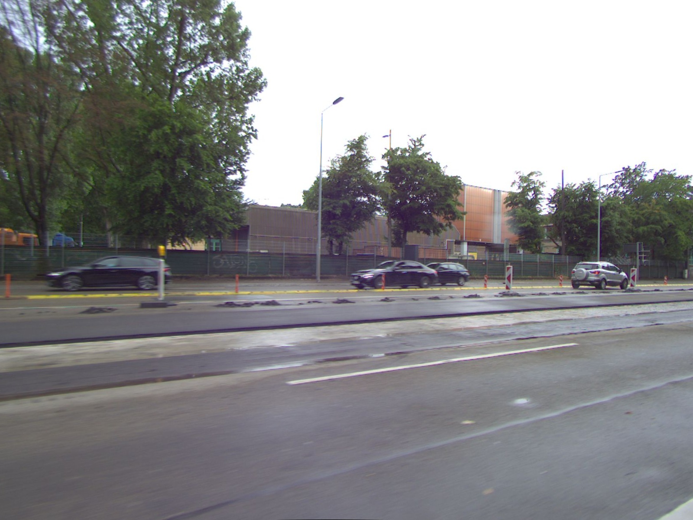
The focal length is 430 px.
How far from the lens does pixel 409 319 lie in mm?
10319

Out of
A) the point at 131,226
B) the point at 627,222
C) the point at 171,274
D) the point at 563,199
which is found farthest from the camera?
the point at 627,222

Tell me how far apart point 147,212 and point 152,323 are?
16055 mm

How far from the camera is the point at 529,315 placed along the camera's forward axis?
11981mm

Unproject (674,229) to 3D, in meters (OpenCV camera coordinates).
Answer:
(38.72, -3.49, 51.81)

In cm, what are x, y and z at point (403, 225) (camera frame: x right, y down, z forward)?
(457, -262, 3447)

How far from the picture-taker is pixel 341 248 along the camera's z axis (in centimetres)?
3129

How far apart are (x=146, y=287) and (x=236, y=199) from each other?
8.91 metres

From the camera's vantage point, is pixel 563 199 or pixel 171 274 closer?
pixel 171 274

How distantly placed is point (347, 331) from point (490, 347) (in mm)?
2776

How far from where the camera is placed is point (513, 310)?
12.9 m

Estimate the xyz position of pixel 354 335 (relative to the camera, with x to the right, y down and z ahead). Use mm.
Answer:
(149, 1374, 8100)

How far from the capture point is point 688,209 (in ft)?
178

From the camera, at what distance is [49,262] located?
847 inches

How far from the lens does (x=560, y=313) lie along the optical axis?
12446 millimetres

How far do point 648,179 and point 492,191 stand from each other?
21.3 metres

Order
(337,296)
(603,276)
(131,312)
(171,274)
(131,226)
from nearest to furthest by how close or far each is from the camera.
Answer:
(131,312), (337,296), (171,274), (131,226), (603,276)

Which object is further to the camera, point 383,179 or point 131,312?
point 383,179

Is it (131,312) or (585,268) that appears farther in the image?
(585,268)

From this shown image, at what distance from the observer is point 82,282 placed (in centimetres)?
1659

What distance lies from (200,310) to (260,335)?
2505 millimetres

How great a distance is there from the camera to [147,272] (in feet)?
58.2

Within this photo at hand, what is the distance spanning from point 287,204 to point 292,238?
158 inches
